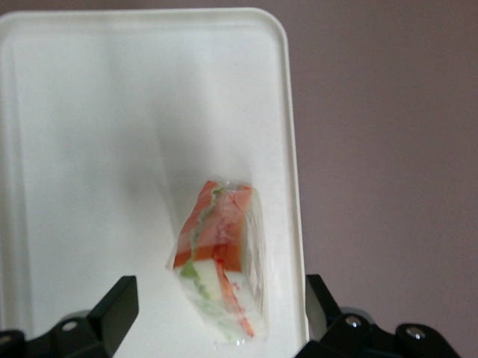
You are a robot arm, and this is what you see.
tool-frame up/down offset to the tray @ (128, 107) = up 10.5 cm
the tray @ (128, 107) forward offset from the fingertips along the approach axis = 12.5 cm
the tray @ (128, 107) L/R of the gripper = left
